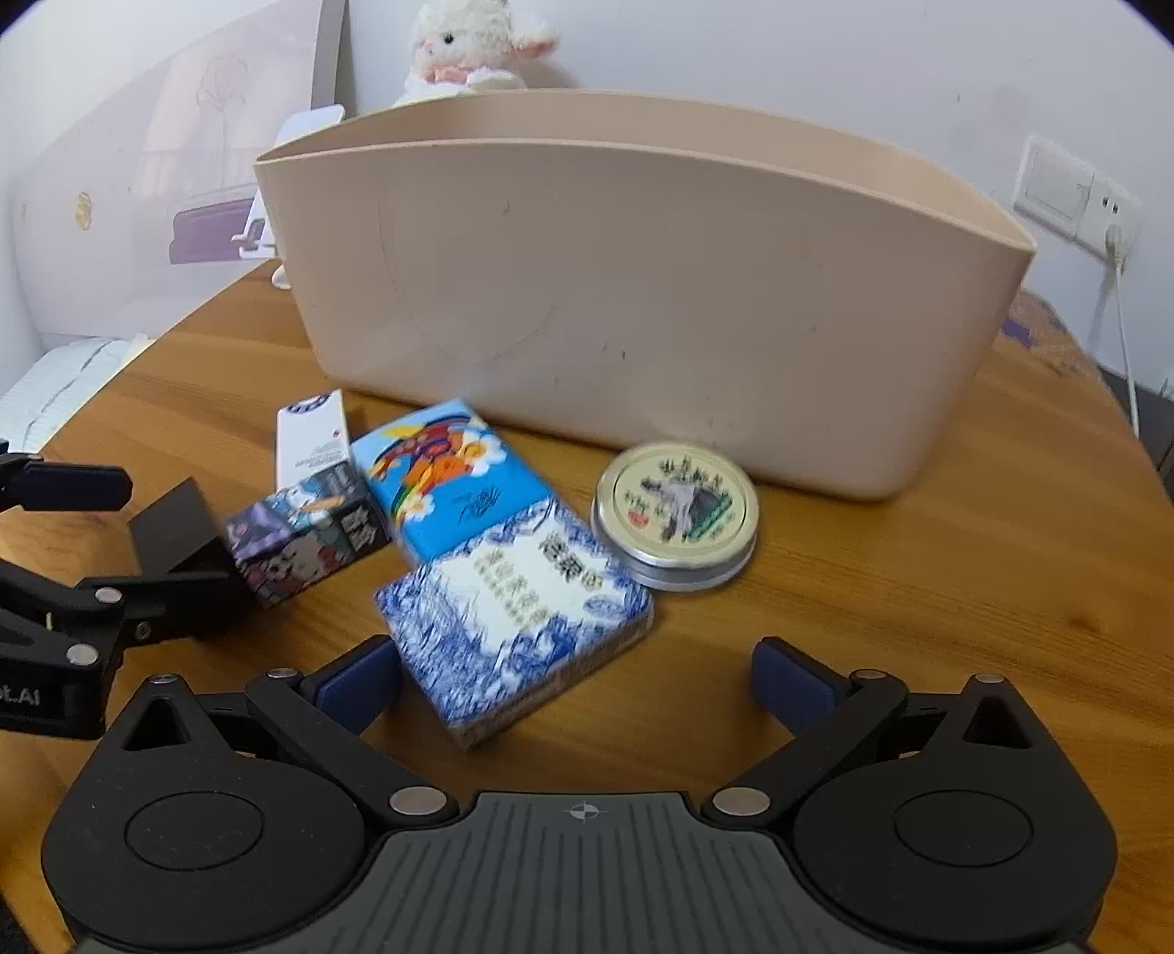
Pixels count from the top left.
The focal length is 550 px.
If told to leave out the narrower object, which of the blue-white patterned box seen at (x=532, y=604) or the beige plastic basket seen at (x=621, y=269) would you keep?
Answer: the beige plastic basket
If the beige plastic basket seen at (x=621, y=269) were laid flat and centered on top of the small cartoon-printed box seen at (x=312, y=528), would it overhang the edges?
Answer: yes
